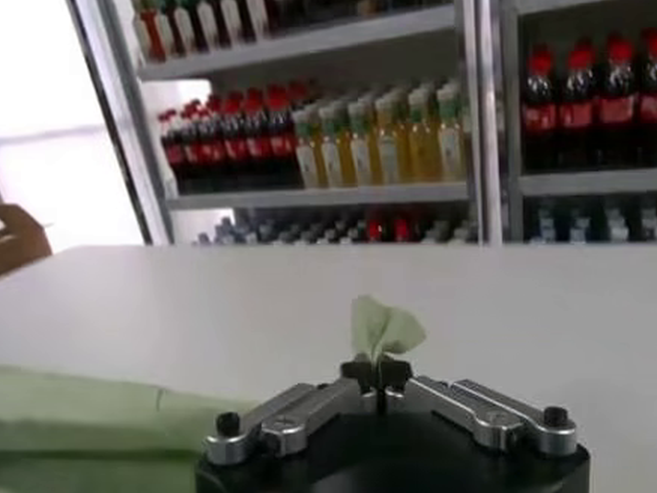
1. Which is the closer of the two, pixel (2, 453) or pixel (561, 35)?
pixel (2, 453)
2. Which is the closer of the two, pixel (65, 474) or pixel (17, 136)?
pixel (65, 474)
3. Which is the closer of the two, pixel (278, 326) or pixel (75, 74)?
pixel (278, 326)
